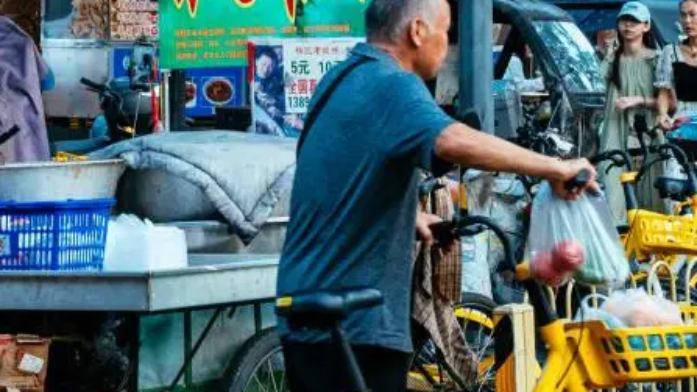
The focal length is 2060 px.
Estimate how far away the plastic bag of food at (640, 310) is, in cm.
532.4
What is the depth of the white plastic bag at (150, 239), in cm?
628.9
